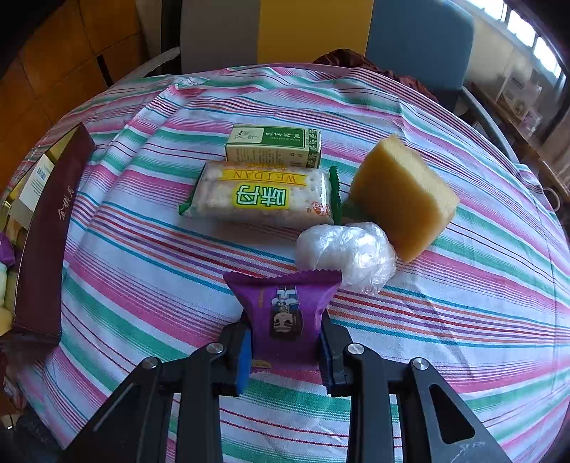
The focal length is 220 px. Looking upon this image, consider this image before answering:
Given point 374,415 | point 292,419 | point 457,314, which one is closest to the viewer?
point 374,415

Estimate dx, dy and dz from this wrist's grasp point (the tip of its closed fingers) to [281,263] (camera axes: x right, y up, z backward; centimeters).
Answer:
(-0.2, 2.7, -1.2)

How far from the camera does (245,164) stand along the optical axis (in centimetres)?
15.4

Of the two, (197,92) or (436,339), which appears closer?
(436,339)

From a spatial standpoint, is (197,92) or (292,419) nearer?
(292,419)

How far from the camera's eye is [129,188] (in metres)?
0.161

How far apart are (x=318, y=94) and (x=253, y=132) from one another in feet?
0.485

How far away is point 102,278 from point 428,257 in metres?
0.259

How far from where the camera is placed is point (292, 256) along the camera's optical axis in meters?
0.143

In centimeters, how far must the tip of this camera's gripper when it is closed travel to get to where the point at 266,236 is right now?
5.0

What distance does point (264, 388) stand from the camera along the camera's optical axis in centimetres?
10.8

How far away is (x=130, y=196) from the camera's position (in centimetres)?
15.8

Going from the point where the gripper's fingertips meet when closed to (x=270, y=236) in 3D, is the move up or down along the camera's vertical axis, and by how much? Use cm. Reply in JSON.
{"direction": "up", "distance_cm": 4.5}

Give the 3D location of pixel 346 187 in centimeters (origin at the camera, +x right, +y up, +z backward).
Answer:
(5.2, 5.1, -17.0)

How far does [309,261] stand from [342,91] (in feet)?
0.879

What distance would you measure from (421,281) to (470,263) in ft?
0.221

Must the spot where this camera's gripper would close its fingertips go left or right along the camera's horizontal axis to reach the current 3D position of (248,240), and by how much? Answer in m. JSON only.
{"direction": "left", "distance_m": 0.025}

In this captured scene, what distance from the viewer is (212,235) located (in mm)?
147

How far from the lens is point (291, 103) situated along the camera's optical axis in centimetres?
22.0

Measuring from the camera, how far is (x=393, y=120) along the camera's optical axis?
0.684 feet

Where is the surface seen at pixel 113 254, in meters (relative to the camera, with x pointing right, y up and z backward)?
(-0.137, -0.004, -0.136)

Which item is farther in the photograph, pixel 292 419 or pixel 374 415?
pixel 292 419

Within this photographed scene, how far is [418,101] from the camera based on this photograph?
237 mm

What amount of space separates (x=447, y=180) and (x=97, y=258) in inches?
13.66

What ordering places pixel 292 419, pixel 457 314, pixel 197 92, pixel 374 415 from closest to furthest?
pixel 374 415 → pixel 292 419 → pixel 457 314 → pixel 197 92

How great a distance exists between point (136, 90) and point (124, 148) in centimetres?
25.1

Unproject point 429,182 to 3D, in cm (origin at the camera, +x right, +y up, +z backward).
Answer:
(9.5, 4.3, -11.5)
